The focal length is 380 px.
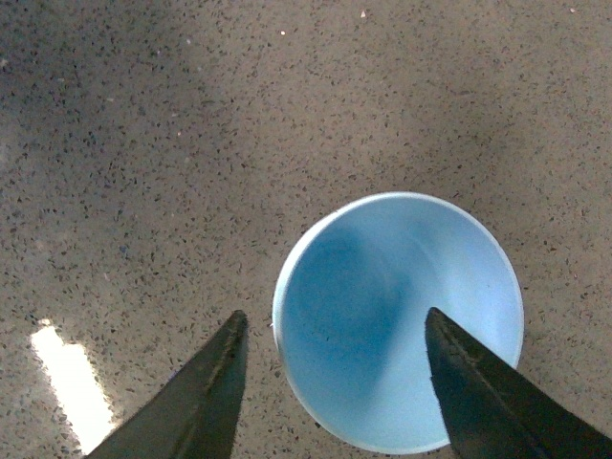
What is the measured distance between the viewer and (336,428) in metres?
0.112

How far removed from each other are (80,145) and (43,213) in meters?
0.037

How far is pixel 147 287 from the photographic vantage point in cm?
18.6

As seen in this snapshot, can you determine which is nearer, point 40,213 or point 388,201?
point 388,201

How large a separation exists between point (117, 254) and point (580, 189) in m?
0.275

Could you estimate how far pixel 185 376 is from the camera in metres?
0.073

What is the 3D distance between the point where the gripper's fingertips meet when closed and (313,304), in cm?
8.9

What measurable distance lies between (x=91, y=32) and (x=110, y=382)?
17.4 centimetres

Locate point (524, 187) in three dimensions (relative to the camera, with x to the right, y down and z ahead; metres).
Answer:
(0.134, -0.028, 0.232)

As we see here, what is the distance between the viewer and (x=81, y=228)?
0.600 ft

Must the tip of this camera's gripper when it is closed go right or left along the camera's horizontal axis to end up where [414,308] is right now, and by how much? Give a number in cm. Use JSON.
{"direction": "right", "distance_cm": 4.0}

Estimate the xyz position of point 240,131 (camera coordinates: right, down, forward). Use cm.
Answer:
(-3.5, -5.5, 20.2)

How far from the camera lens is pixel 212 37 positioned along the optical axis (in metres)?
0.204

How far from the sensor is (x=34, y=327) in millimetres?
176

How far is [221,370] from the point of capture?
75 millimetres

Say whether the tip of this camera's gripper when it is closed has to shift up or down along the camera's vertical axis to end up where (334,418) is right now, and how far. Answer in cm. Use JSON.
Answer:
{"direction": "down", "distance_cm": 3.5}

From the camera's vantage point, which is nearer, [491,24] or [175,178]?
[175,178]

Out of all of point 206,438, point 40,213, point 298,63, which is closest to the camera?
point 206,438

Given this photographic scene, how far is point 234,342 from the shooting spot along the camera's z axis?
3.30 inches

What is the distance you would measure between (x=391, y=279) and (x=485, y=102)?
0.433ft

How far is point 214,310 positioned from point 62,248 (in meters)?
0.078

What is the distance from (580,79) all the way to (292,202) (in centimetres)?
21.0

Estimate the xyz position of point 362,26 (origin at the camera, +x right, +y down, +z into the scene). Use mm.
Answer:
(33, -121, 221)

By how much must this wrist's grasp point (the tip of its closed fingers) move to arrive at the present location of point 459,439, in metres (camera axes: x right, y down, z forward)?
(0.027, 0.024, -0.016)

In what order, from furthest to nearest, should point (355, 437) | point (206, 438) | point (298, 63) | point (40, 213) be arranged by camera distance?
point (298, 63) > point (40, 213) > point (355, 437) > point (206, 438)

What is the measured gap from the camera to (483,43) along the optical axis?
236 mm
